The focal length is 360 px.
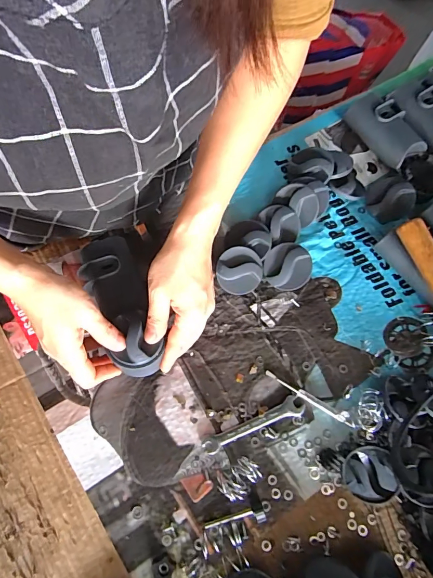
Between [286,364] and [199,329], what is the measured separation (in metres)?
0.127

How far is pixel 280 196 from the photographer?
47.4 centimetres

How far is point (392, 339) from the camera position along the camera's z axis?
1.477 ft

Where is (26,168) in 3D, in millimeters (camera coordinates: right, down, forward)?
(-107, -67, 199)

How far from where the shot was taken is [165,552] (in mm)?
343

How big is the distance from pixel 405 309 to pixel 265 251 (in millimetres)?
189

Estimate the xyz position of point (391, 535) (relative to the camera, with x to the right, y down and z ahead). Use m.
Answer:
(0.182, 0.257, 0.377)

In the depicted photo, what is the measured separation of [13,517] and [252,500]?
0.792 feet

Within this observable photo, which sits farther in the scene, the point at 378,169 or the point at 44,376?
the point at 378,169

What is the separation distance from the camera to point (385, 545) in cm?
37.3

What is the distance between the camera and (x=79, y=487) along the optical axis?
0.353m

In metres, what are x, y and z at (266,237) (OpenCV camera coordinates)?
(0.060, -0.062, 0.453)

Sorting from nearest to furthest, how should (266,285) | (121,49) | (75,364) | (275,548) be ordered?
(121,49) < (75,364) < (275,548) < (266,285)

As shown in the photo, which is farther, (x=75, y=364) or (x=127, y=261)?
(x=127, y=261)

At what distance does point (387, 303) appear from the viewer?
470mm

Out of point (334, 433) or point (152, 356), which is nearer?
point (152, 356)

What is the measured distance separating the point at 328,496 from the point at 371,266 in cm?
27.8

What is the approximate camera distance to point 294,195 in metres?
0.464

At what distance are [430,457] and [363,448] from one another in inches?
2.63

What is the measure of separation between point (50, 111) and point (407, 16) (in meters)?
2.193

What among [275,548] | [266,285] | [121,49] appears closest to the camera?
[121,49]

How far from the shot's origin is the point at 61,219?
356mm

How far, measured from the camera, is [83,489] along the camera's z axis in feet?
1.156
